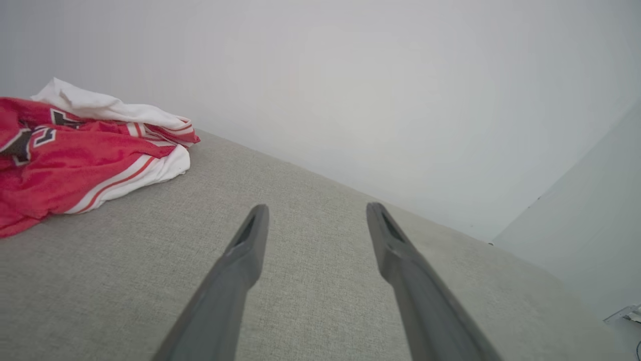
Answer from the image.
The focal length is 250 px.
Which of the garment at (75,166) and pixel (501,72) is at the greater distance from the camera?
pixel (501,72)
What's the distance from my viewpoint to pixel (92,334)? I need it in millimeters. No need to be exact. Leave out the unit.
164
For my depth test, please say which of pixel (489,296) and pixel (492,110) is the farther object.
pixel (492,110)
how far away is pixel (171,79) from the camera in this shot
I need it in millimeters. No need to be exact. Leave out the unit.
532
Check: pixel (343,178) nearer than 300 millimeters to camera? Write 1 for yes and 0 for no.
0
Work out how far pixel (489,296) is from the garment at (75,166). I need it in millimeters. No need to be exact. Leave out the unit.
529
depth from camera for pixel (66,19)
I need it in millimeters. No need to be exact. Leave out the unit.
470
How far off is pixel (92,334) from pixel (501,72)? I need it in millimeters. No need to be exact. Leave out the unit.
751
